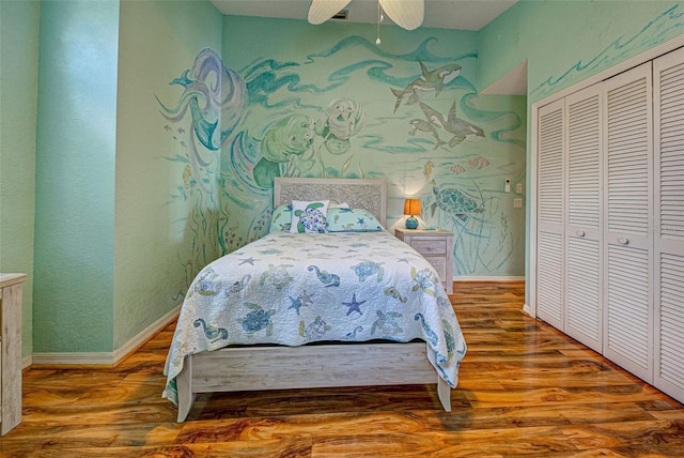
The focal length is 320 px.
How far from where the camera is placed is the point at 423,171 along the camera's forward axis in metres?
3.91

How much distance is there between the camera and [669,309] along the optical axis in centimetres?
165

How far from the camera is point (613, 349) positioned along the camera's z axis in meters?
1.98

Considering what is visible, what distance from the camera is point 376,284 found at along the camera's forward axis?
1485mm

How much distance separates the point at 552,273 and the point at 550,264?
0.07m

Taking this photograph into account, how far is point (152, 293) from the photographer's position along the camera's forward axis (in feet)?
7.73

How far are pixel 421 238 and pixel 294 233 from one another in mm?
1416

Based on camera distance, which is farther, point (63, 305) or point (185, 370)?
point (63, 305)

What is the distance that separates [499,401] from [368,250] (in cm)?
100

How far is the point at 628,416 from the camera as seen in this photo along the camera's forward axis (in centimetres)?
147

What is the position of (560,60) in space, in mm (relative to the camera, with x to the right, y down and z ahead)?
(1682, -1295, 2453)

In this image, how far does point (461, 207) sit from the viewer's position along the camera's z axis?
3959mm

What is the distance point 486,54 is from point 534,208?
202 centimetres

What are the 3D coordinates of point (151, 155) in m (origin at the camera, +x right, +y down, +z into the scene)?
(-1.36, -0.52, 2.27)

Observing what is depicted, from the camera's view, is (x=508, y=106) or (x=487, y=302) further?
(x=508, y=106)

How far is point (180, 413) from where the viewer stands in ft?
4.61

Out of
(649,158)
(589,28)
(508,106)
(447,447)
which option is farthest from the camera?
(508,106)

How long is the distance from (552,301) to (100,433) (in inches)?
118

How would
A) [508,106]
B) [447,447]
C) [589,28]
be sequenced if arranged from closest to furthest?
[447,447] → [589,28] → [508,106]

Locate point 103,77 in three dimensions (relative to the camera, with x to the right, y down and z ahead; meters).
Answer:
(-1.39, -0.88, 1.86)

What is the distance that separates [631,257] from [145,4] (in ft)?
11.3

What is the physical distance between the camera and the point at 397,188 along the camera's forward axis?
153 inches

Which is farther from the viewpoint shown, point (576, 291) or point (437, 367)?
point (576, 291)
